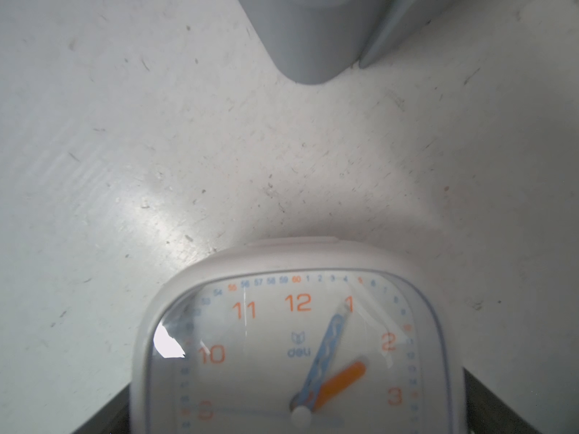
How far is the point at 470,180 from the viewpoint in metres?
0.120

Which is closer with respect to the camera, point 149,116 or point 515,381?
point 149,116

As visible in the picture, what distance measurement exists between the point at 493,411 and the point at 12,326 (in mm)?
184

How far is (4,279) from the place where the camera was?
103 millimetres

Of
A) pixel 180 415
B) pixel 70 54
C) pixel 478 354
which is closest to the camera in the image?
pixel 180 415

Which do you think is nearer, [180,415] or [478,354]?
[180,415]

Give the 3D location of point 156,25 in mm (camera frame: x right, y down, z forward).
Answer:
(-57, -76, 101)

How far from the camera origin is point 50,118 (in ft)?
0.328

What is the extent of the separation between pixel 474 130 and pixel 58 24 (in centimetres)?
18.7

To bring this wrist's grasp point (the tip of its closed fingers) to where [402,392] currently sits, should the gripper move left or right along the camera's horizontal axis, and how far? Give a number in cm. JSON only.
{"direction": "right", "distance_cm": 3.3}

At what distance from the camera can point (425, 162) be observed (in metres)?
0.117

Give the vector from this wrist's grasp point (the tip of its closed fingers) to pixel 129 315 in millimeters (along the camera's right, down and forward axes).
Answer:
(-71, -9, 15)

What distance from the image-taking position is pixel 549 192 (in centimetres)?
12.4

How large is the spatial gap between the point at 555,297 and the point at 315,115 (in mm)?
146

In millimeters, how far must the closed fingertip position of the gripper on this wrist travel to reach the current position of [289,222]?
54

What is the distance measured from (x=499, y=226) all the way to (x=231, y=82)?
0.140 m

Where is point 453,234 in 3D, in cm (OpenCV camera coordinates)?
(7.8, 0.8, 12.1)

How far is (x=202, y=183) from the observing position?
10.8cm

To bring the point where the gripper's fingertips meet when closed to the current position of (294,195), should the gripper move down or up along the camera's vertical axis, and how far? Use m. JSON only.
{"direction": "up", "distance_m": 0.062}

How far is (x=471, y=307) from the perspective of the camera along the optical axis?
12.4cm

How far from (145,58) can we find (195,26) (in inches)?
0.98

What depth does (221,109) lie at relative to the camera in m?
0.106

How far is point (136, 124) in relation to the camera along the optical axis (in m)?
0.104

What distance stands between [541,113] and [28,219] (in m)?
0.239

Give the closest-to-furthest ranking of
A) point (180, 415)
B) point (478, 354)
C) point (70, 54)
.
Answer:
point (180, 415), point (70, 54), point (478, 354)

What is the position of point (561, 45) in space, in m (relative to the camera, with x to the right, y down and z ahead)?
(0.123, -0.073, 0.119)

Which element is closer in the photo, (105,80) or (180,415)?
(180,415)
